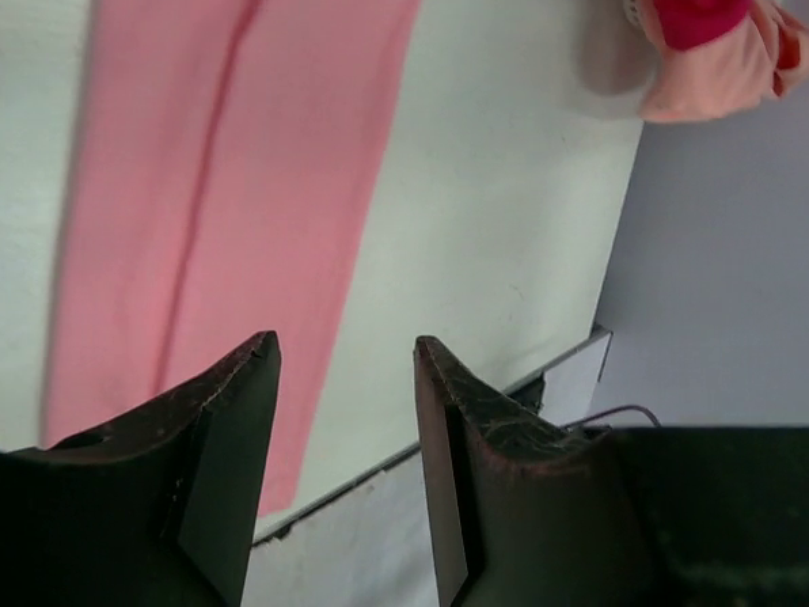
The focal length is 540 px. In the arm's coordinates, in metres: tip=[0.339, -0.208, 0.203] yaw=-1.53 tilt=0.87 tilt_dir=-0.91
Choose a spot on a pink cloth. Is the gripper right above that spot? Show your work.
Pink cloth: pixel (246, 71)
Going straight down, the gripper lands at: (110, 214)
Error right in the image ≈ 0.081 m
Error up in the image ≈ 0.065 m
Image right, in the arm's axes = (cos(yaw), sin(yaw)) = (cos(-1.53), sin(-1.53)) = (0.041, -0.999)
Image up, in the arm's axes = (-sin(yaw), cos(yaw)) = (0.999, 0.041)
Move = error right × image right + error up × image up = 0.081 × (0.041, -0.999) + 0.065 × (0.999, 0.041) = (0.068, -0.078) m
Goal = tip + move = (0.339, -0.208) + (0.068, -0.078) = (0.407, -0.286) m
Length of the move = √(0.068² + (-0.078)²) = 0.103 m
Lined up (within 0.02 m)? 0.103 ≥ 0.02, so no
